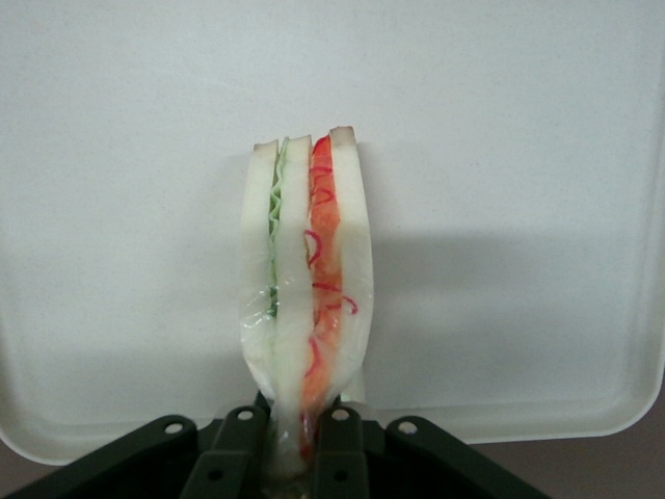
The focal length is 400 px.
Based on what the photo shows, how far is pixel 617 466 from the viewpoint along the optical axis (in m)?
0.254

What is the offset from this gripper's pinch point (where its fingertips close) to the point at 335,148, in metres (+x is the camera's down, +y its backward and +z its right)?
(-0.096, -0.002, 0.012)

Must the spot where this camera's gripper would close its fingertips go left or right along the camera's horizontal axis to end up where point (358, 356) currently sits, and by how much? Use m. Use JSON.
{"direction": "right", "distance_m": 0.020}

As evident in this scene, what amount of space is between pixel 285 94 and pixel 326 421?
6.08 inches

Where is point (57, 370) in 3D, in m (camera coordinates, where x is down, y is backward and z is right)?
(0.066, -0.227, -0.157)

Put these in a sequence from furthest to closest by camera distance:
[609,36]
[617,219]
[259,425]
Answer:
[617,219] > [609,36] > [259,425]

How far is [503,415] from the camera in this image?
243 millimetres

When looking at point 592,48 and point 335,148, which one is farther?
point 592,48

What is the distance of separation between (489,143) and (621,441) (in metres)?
0.204

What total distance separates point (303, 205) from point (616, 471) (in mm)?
268

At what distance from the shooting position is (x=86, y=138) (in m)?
0.200

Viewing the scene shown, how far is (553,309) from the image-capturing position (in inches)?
9.05

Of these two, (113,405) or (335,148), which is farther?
(113,405)

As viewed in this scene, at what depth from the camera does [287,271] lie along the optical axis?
0.449 ft

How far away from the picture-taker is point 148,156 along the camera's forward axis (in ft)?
0.667

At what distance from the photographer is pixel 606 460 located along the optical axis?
0.830 ft

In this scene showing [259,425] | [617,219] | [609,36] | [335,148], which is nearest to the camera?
[259,425]

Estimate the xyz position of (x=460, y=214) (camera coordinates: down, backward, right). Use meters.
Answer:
(-0.022, -0.216, 0.067)

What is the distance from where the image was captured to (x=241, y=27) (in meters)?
0.192

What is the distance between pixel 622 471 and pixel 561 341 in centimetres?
10.2

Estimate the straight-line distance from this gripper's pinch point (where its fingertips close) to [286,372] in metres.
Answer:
0.044

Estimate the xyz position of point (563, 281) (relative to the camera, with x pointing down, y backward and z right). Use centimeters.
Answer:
(1.5, -22.6, 12.9)

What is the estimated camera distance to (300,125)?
20.3 cm

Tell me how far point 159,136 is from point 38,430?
0.604 ft

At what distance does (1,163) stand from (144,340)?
114 millimetres

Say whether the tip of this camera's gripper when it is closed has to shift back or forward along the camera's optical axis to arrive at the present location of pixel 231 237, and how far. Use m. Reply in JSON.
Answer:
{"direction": "forward", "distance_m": 0.051}

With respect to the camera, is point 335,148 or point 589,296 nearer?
point 335,148
